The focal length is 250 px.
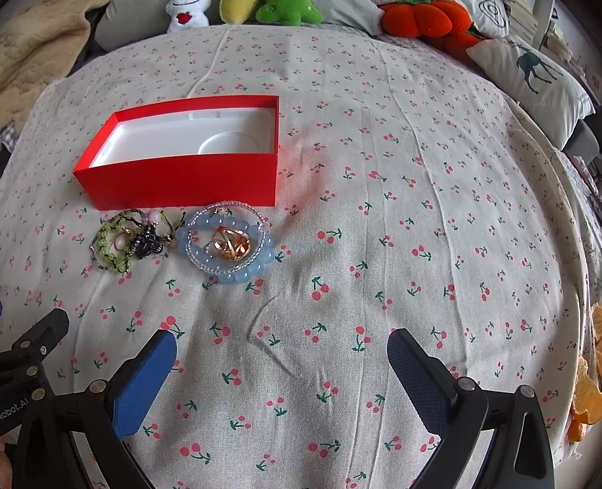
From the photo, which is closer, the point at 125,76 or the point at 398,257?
the point at 398,257

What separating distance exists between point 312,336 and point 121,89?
1.660 feet

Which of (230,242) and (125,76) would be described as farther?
(125,76)

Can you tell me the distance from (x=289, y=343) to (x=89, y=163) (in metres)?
0.235

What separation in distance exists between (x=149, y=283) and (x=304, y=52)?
424 millimetres

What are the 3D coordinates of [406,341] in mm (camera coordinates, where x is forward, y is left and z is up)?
(90, -43, -39)

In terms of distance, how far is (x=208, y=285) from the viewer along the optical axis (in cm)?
17.2

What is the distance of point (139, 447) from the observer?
0.313 ft

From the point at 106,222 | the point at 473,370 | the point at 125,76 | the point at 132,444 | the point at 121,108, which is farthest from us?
the point at 125,76

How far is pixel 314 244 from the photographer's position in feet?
0.629

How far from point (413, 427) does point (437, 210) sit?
0.190 meters

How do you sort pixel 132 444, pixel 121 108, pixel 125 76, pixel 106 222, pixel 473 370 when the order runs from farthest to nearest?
1. pixel 125 76
2. pixel 121 108
3. pixel 106 222
4. pixel 473 370
5. pixel 132 444

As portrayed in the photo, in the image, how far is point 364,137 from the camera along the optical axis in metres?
0.266

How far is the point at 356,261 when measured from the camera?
18.7cm

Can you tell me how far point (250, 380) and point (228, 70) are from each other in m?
0.427

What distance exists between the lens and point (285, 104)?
280 mm

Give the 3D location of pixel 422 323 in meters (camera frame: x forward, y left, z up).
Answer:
(0.165, -0.091, -0.057)

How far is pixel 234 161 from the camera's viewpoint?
166 millimetres

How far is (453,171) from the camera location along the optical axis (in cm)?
25.4

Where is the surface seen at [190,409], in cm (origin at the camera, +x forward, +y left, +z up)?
(11.8, 6.6, -10.0)

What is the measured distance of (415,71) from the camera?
0.363 m

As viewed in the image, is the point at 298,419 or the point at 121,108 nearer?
the point at 298,419

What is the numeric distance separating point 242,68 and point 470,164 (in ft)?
1.202
